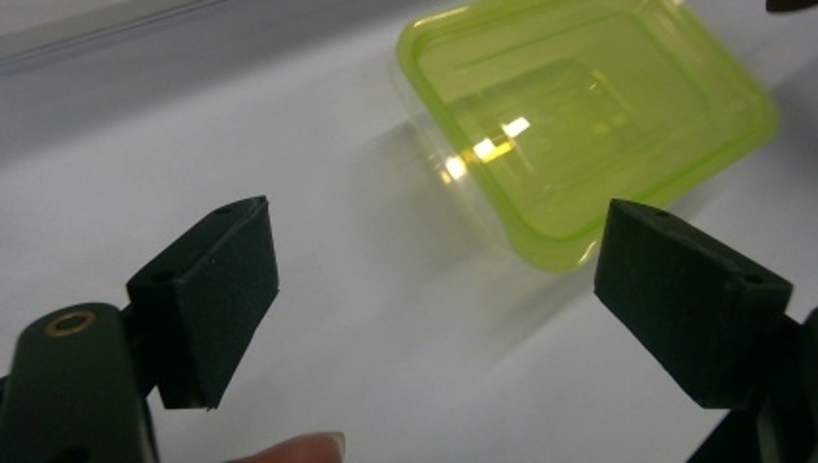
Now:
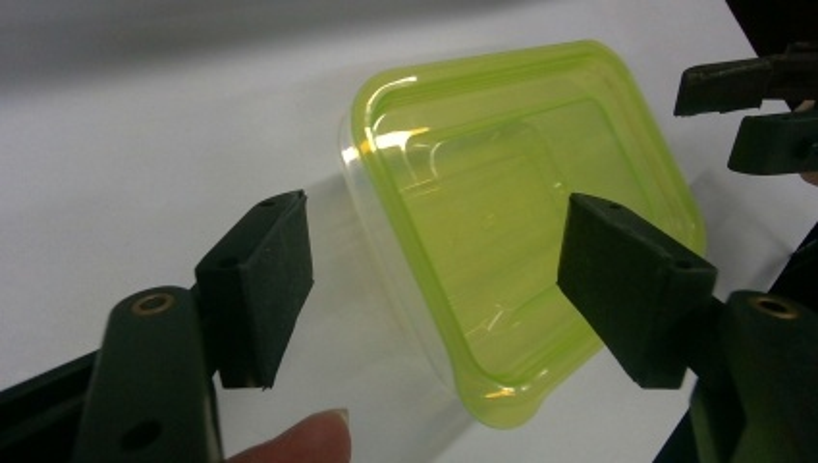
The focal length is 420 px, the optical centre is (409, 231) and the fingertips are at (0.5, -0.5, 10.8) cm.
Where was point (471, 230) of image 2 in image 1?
[530, 153]
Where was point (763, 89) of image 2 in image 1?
out of view
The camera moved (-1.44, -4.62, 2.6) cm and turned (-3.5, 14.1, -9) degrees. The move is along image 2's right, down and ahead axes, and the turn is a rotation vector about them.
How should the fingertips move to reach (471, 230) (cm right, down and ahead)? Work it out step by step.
Same point in image 1: (530, 153)
Lens distortion: small
Without the rotation = (530, 153) rotated by (3.5, -14.1, 9) degrees = (437, 141)
Shift in y = 141 - 230 = -89 px
Pixels from centre = 141 - 231 = -90 px
Depth = (focal length * move down - pixels from centre * move ahead) / shift = (420 * (-4.62) - (-90) * 2.6) / (-89) = (-1940.4 - (-234)) / (-89) = -1706.4 / (-89) = 19.2 cm
Right of the camera = (x - centre x) * depth / focal length = (471 - 409) * 19.2 / 420 = 2.8 cm
Down from the camera = (y - centre y) * depth / focal length = (230 - 231) * 19.2 / 420 = 0.0 cm
Offset = (right, down, depth) - fingertips = (2.8, 0.0, 19.2) - (0.5, -0.5, 10.8) = (2.3, 0.5, 8.4) cm
Between the fingers? no
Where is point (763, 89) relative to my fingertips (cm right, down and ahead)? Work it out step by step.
Same point in image 1: out of view, so can't triangulate
Estimated depth: about 20.7 cm
Right of the camera: about 17.6 cm
Down from the camera: about -7.1 cm
Offset = (right, down, depth) - fingertips = (17.6, -7.1, 20.7) - (0.5, -0.5, 10.8) = (17.1, -6.6, 9.9) cm
Between the fingers? no
